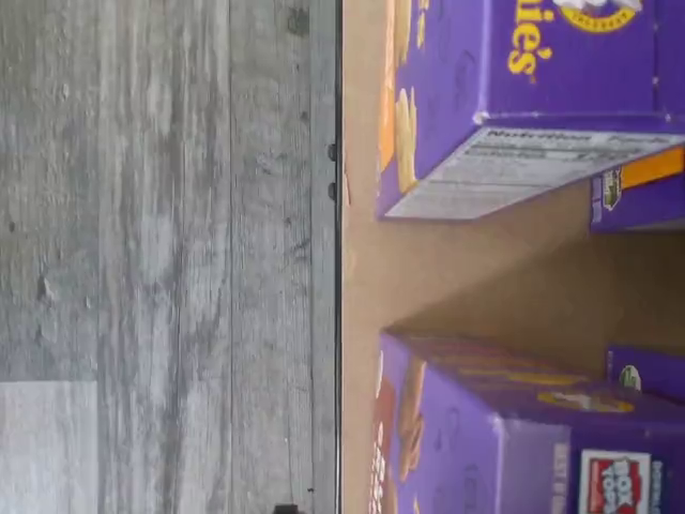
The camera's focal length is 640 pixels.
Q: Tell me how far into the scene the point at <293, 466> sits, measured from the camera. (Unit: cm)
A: The point at <293, 466> sits about 38.0 centimetres away.
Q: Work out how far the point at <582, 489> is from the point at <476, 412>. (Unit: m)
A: Estimated: 0.024 metres.
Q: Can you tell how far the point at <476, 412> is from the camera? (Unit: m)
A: It's about 0.129 metres away.
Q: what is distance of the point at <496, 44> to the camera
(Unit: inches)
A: Close to 4.6 inches.
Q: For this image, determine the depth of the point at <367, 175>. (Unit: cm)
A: Its depth is about 31.7 centimetres.
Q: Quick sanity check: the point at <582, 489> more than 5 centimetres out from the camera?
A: yes
